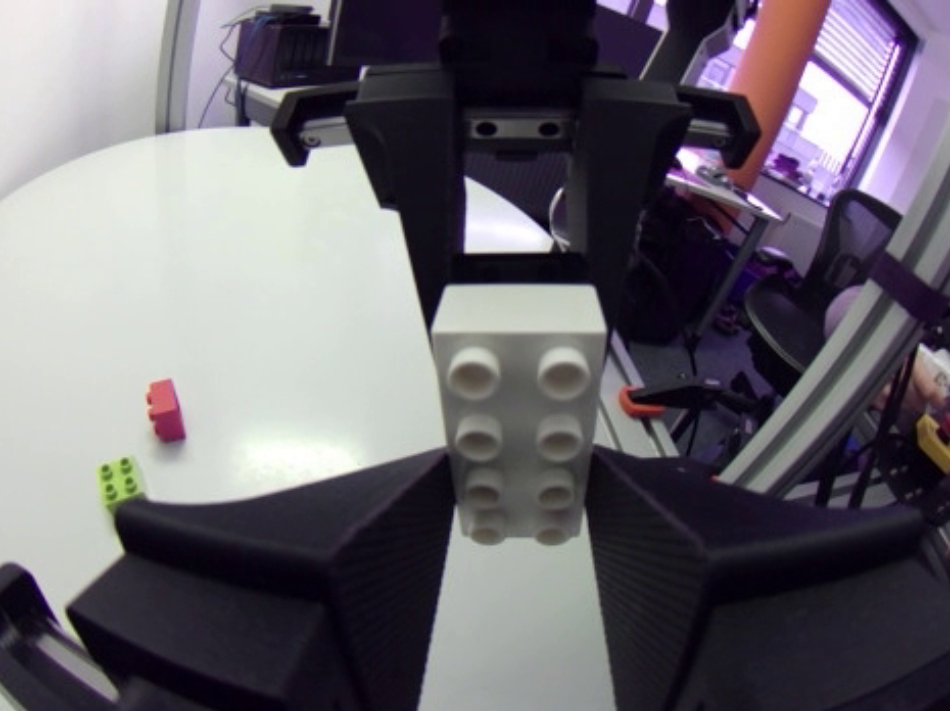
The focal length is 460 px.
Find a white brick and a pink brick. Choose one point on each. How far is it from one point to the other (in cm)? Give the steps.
White brick: pixel (521, 409), depth ≈ 8.8 cm
Pink brick: pixel (164, 409), depth ≈ 24.5 cm
Difference across the image ≈ 24.1 cm
Depth difference = 24.5 − 8.8 = 15.7 cm
Straight-line distance = √(difference across the image² + depth difference²) = √(24.1² + 15.7²) = 28.8 cm
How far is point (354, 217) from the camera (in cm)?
58.6
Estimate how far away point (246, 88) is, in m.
1.048
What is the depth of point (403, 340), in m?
0.424
